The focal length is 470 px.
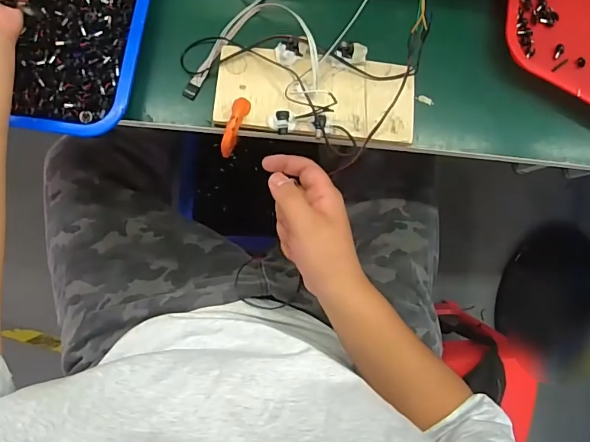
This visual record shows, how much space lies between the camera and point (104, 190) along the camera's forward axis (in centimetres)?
63.4

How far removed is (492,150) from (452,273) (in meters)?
0.831

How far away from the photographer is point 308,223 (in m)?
0.425

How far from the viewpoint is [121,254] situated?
590mm

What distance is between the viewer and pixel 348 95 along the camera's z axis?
17.82 inches

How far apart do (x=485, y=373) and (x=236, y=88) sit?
23.86 inches

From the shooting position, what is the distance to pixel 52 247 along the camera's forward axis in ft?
2.018

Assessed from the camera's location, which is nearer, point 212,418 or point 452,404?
point 212,418

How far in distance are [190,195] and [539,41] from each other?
0.861 m

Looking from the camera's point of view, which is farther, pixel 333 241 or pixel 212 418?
pixel 333 241

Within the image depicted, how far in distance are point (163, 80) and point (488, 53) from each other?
373mm

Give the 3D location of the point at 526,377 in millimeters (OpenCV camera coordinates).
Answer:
(451, 306, 783)

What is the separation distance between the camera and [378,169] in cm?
64.3

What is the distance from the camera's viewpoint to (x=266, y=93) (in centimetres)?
44.4

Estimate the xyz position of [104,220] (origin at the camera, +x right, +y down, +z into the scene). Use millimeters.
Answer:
(-261, 4, 613)

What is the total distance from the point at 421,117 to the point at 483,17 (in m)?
0.166

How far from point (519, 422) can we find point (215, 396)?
0.617 meters

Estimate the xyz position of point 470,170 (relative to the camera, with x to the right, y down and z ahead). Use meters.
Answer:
(0.485, -0.121, 1.219)

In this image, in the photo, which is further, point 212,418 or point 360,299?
point 360,299

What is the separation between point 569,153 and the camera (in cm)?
49.6

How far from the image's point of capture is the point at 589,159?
1.655 ft
